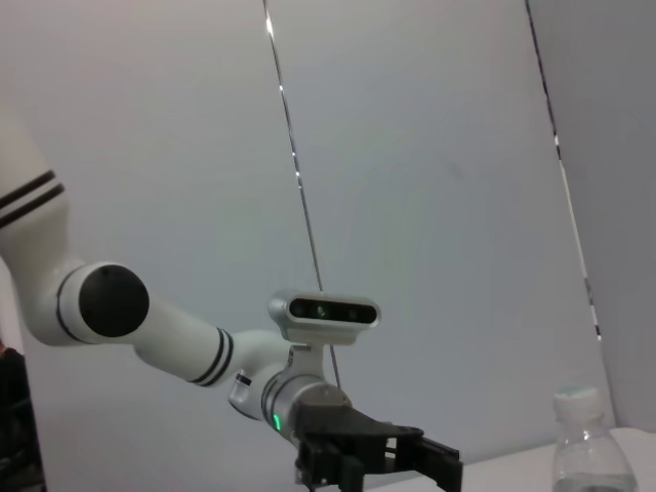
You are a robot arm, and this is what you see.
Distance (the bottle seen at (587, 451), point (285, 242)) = 0.519 meters.
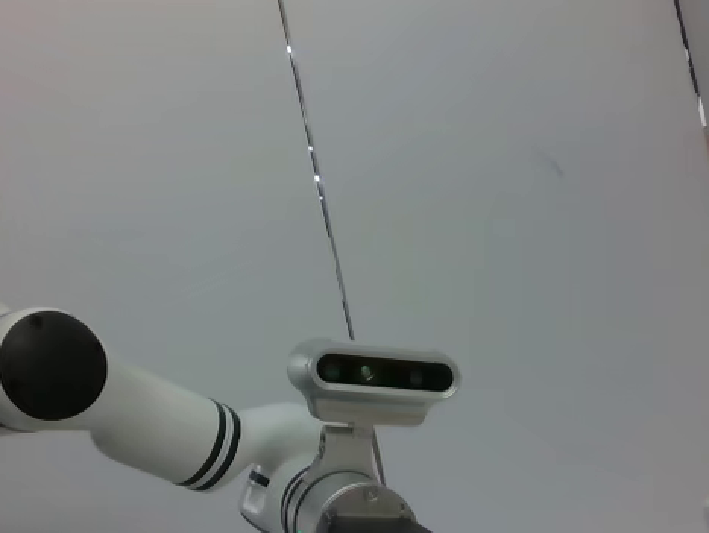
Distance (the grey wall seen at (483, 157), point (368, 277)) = 0.166 meters.
